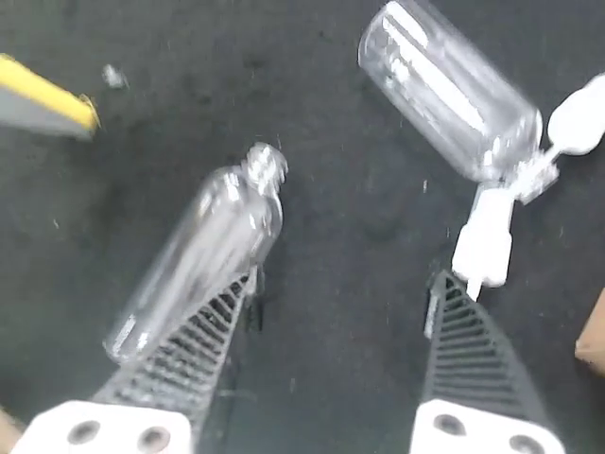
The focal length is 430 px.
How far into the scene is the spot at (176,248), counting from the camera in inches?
8.3 inches
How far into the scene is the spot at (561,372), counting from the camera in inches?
7.4 inches
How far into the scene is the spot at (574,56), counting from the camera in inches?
9.3 inches
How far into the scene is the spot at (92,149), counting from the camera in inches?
9.5 inches
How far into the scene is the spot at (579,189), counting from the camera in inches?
8.3 inches
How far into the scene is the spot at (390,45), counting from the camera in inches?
8.3 inches
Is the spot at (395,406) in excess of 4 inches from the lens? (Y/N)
Y
